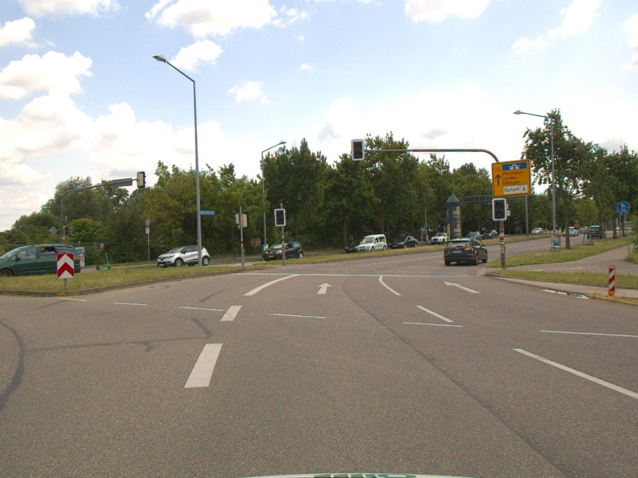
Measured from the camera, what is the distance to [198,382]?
6913 mm

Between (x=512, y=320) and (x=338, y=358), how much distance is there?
4.70m

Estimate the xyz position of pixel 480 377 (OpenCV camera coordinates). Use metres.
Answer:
(1.76, 1.43, 6.98)

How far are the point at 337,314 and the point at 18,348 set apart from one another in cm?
601

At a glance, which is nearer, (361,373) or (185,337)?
(361,373)

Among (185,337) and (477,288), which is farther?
(477,288)

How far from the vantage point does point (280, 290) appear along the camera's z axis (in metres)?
19.9

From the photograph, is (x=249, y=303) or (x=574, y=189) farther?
(x=574, y=189)

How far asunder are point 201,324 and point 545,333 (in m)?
6.06

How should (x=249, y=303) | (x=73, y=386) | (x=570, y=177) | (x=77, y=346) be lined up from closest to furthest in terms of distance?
(x=73, y=386)
(x=77, y=346)
(x=249, y=303)
(x=570, y=177)

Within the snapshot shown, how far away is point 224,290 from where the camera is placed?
20.2 m

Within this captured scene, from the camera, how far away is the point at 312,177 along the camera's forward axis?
64.2m

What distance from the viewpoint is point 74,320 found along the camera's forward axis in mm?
13256

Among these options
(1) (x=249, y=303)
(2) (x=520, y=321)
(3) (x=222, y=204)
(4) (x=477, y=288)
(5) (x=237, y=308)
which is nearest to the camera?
(2) (x=520, y=321)

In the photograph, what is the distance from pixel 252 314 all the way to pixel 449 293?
6.23m

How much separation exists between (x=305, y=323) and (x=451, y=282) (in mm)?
10320

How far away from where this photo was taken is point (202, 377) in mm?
7196

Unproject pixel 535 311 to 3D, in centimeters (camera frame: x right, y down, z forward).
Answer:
(430, 137, 1271)

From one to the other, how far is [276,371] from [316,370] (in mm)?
453

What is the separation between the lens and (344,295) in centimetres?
1747

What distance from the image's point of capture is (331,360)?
8047 mm

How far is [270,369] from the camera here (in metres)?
7.56

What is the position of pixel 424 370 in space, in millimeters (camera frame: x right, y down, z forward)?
(1182, 1411, 7229)
